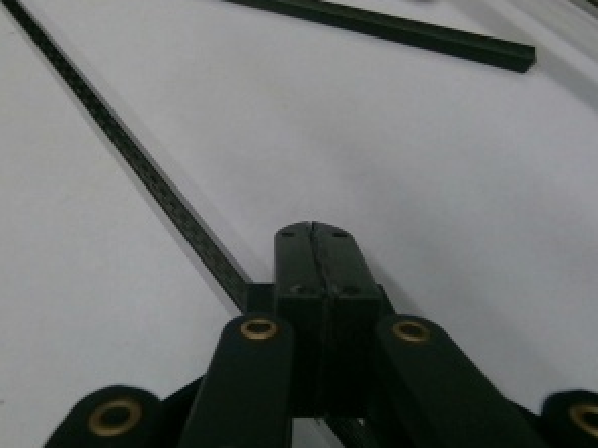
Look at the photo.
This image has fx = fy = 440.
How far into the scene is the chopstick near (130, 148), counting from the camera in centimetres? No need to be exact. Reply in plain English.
The camera sees the chopstick near (130, 148) at a depth of 13 cm.
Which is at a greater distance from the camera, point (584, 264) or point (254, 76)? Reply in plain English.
Comparing how far point (584, 264) and point (254, 76) are from the camera, the farther is point (254, 76).
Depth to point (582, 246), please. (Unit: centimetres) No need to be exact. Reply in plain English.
Point (582, 246) is at a depth of 12 cm.
